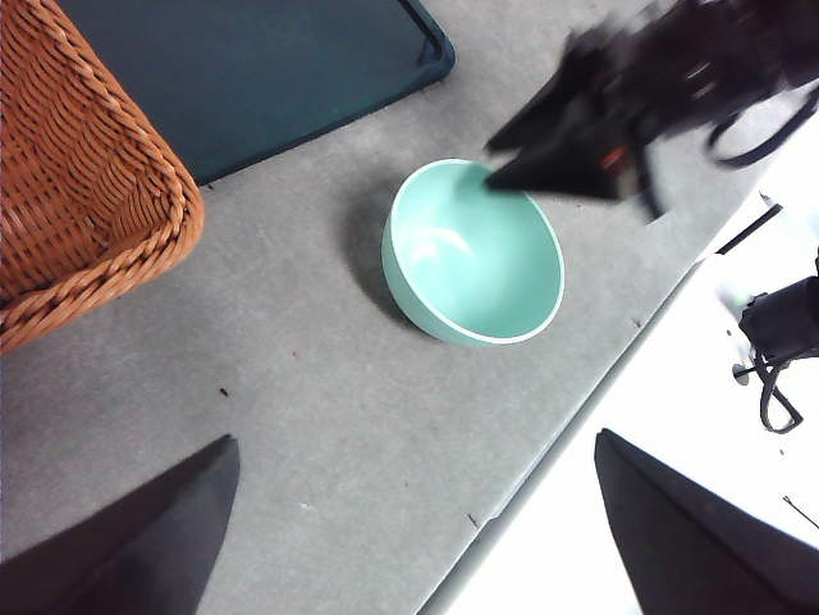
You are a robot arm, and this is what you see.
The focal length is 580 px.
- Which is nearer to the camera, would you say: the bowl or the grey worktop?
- the grey worktop
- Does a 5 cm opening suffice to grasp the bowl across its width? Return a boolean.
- false
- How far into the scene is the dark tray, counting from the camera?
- approx. 38.3 cm
